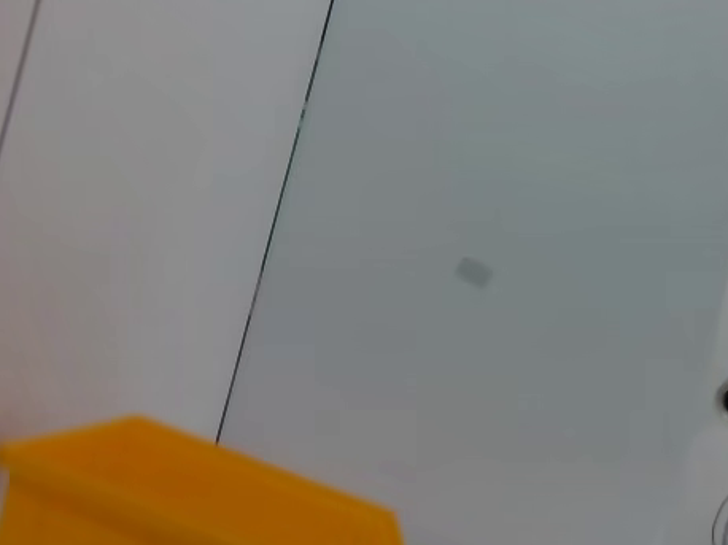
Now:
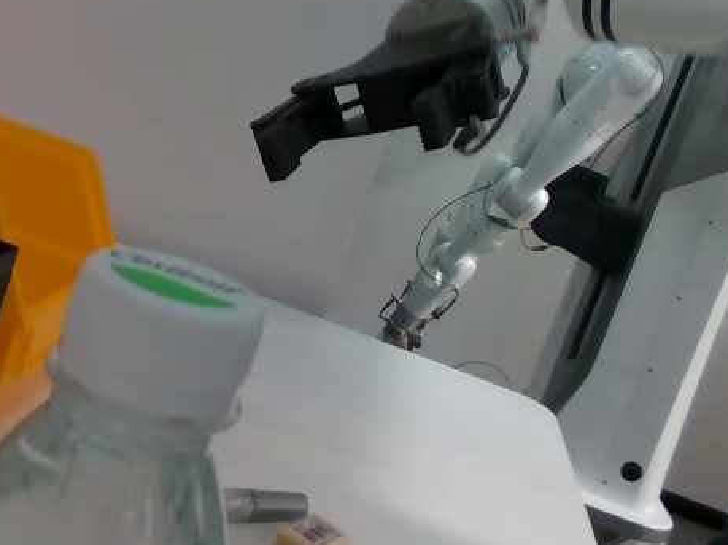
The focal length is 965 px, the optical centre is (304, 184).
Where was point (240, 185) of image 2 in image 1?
[526, 504]
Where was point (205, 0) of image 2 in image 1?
[474, 313]
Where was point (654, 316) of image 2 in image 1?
out of view
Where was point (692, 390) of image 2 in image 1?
out of view
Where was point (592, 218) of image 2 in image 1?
out of view
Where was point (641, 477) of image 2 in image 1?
out of view
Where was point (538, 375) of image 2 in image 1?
out of view
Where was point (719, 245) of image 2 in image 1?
out of view
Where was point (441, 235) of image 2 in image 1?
out of view
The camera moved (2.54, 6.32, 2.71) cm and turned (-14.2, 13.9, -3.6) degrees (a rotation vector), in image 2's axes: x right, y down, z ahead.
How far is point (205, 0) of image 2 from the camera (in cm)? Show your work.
Same point in image 1: (474, 313)
Lens distortion: small
Without the rotation = (474, 313) rotated by (14.2, -13.9, 3.6) degrees = (236, 74)
Disparity in y = 74 - 0 = 74 px
Pixels from centre = 74 - 184 = -110 px
Depth = (focal length * move down - pixels from centre * move ahead) / disparity = (965 * 6.32 - (-110) * 2.71) / 74 = (6098.8 - (-298.1)) / 74 = 6396.9 / 74 = 86.4 cm
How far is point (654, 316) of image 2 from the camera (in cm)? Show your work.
Same point in image 1: out of view, so can't triangulate
Depth: about 203.4 cm
